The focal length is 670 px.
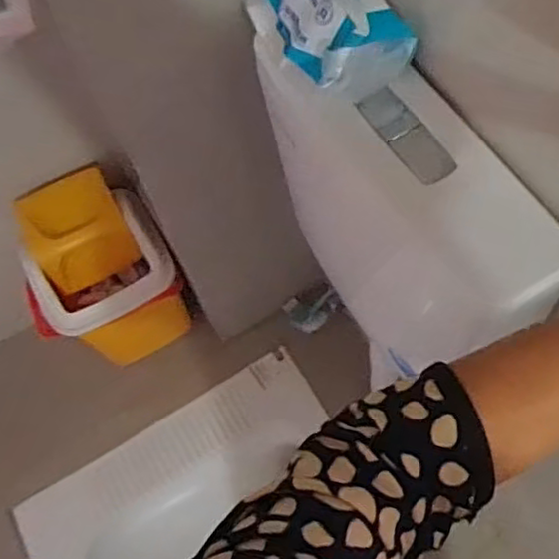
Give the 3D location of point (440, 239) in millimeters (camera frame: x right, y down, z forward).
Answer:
(131, -33, 534)

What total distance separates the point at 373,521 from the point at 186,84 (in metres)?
0.767

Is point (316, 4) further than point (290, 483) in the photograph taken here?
Yes

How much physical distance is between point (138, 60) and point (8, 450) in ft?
3.172

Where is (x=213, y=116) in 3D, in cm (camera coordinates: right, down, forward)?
(-9.8, -24.8, 102.1)

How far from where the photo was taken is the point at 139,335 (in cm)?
137.6

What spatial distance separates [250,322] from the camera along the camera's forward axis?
1.372 metres

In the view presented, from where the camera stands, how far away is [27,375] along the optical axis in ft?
4.723

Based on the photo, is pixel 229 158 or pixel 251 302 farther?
pixel 251 302

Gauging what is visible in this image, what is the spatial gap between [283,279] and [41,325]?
441mm

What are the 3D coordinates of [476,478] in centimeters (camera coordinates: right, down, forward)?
(9.2, 9.3, 31.0)

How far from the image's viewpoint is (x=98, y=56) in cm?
80.5

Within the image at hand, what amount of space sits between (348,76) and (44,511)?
44.83 inches

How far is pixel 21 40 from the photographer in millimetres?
704

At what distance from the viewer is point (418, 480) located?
0.300 m

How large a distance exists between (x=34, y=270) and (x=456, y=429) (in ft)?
3.113

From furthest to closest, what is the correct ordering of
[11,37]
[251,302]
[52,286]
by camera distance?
[251,302] → [52,286] → [11,37]

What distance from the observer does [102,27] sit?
77.0 centimetres

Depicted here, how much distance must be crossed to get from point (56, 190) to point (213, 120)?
0.960 ft

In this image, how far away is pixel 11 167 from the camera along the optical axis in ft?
4.751

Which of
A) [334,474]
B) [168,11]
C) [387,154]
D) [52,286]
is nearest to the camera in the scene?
[334,474]

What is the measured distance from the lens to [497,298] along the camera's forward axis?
20.84 inches
